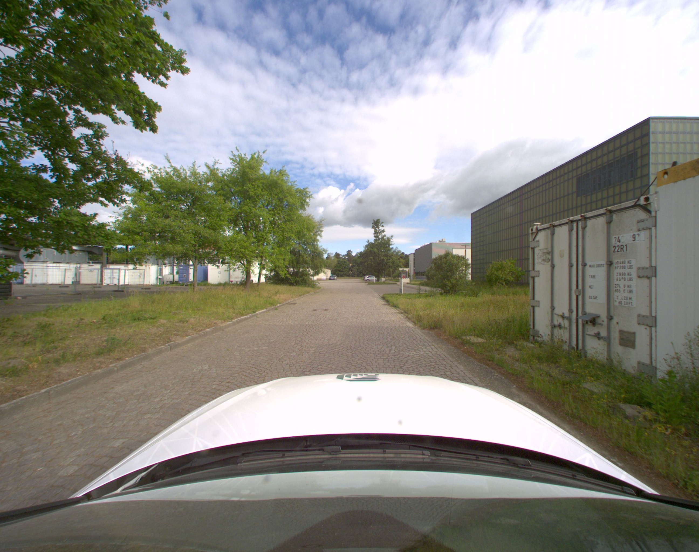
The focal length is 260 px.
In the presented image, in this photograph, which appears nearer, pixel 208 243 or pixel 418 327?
pixel 418 327

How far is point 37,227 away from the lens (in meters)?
5.46

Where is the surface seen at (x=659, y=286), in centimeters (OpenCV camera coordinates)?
(384, 14, 329)

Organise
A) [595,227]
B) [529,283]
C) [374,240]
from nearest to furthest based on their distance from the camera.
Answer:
[595,227]
[529,283]
[374,240]

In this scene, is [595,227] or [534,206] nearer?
[595,227]

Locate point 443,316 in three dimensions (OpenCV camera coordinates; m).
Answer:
(2.42, 1.12, 7.10)

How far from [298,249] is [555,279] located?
22.9 m

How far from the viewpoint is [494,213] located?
3167 cm

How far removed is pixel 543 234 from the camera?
17.9ft

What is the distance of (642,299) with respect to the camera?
3.54 meters

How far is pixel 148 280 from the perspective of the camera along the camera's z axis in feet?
117

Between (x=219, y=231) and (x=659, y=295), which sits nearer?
(x=659, y=295)

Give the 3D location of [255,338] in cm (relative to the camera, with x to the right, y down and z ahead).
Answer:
(-252, 161, 670)

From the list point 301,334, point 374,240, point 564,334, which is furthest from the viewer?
point 374,240

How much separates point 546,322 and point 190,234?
16.1 meters

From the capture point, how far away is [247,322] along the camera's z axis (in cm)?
938

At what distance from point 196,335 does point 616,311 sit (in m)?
8.41

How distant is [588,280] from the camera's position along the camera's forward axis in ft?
14.3

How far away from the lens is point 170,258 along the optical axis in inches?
522

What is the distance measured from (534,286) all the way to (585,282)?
4.20 ft

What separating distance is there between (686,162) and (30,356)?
30.4 ft

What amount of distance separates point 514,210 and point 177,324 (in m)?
30.9

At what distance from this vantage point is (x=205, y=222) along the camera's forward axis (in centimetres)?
1566
